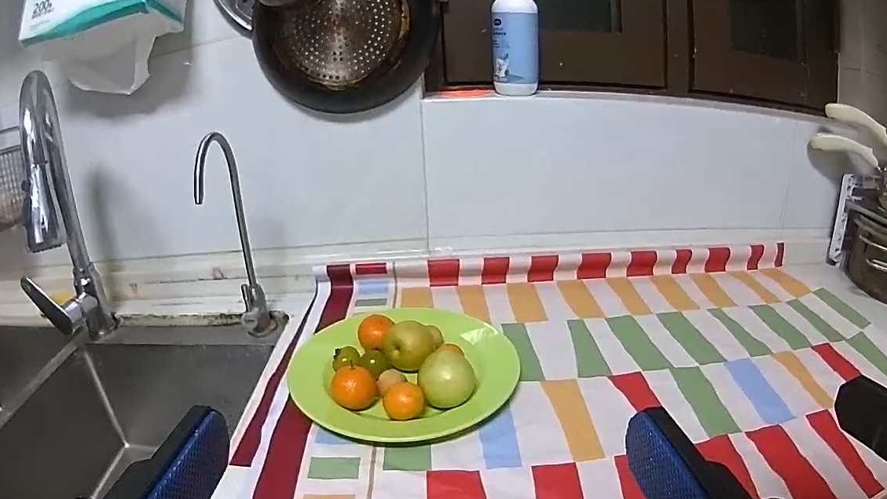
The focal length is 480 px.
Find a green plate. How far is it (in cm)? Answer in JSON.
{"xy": [496, 361], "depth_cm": 46.3}
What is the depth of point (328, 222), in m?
0.65
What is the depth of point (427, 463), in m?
0.36
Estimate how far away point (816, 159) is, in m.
0.60
